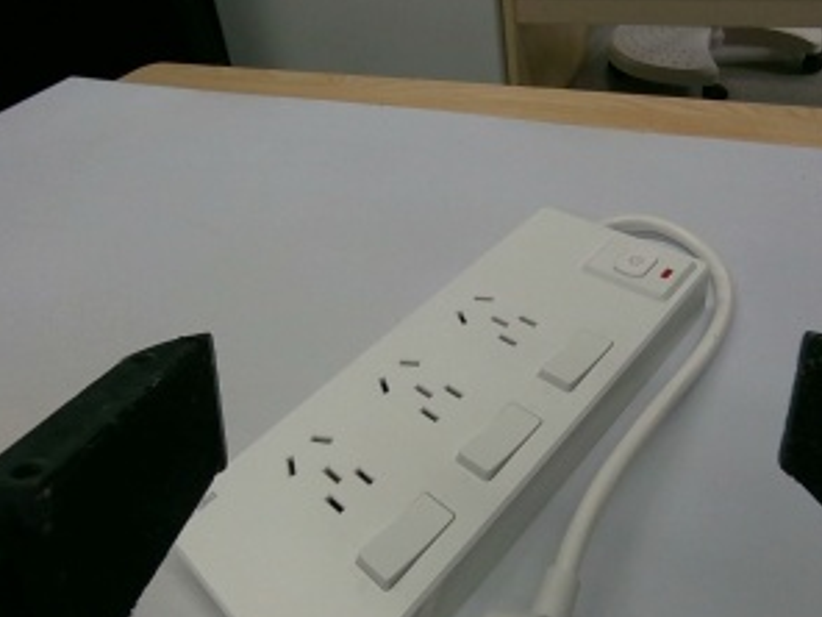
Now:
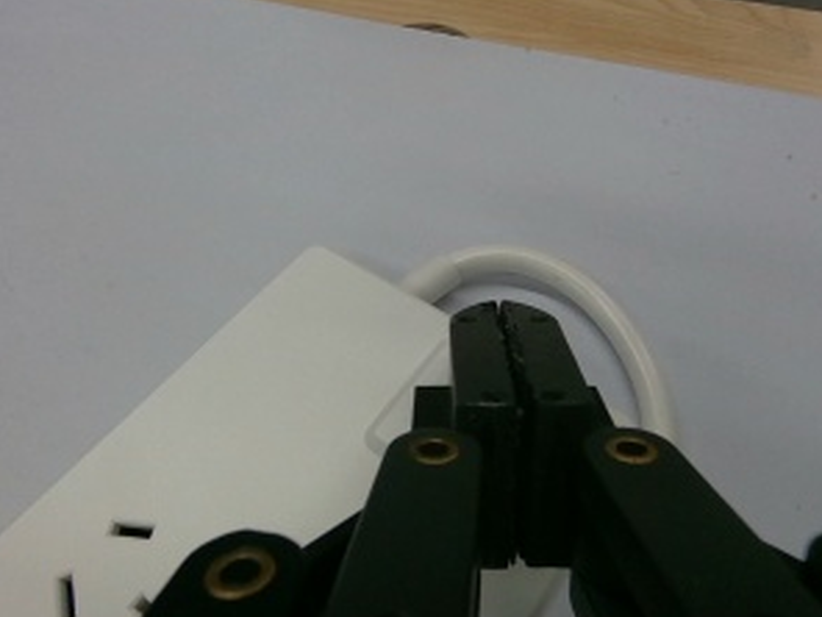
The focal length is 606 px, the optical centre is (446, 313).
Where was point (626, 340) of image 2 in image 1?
[705, 253]
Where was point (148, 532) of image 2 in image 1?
[491, 298]
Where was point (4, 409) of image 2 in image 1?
[384, 289]
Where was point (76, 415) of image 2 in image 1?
[421, 290]
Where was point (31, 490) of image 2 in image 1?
[407, 316]
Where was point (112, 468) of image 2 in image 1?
[468, 281]
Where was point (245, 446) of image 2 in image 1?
[527, 273]
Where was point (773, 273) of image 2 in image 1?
[790, 228]
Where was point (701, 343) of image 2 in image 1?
[747, 257]
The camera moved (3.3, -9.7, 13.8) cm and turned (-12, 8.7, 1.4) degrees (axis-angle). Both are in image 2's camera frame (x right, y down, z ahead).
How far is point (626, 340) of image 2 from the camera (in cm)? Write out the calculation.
In image 1: (705, 253)
Lens distortion: small
With the camera's turn undone = (705, 253) rotated by (12, -8.7, -1.4) degrees = (607, 121)
Disparity in y = 121 - 340 = -219 px
Pixels from centre = 121 - 313 = -192 px
Depth = (focal length * move down - pixels from centre * move ahead) / disparity = (606 * (-9.7) - (-192) * 13.8) / (-219) = (-5878.2 - (-2649.6)) / (-219) = -3228.6 / (-219) = 14.7 cm
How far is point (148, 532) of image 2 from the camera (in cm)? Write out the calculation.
In image 1: (491, 298)
Lens distortion: small
With the camera's turn undone = (491, 298) rotated by (12, -8.7, -1.4) degrees = (396, 168)
Disparity in y = 168 - 532 = -364 px
Pixels from centre = 168 - 313 = -145 px
Depth = (focal length * move down - pixels from centre * move ahead) / disparity = (606 * (-9.7) - (-145) * 13.8) / (-364) = (-5878.2 - (-2001)) / (-364) = -3877.2 / (-364) = 10.7 cm
